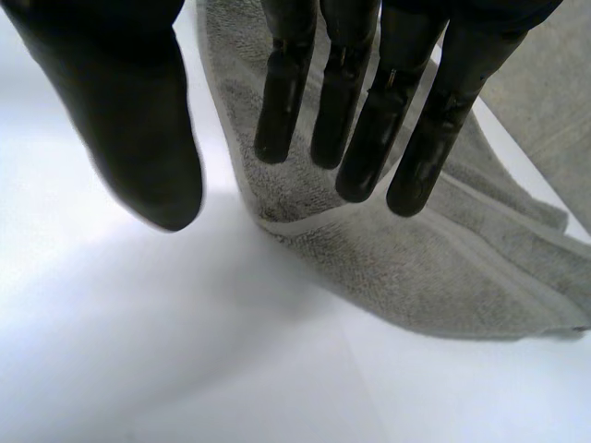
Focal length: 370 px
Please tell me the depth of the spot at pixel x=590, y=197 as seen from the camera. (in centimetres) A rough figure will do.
Roughly 56cm from the viewpoint.
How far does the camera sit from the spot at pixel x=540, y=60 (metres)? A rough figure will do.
About 0.60m from the camera.
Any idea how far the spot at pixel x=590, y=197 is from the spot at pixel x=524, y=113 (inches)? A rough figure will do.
My estimate is 7in.
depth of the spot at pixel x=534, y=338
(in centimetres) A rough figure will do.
Depth: 35cm.
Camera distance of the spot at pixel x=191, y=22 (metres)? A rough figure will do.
Depth: 0.34m.
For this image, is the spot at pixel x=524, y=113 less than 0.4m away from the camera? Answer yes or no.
No
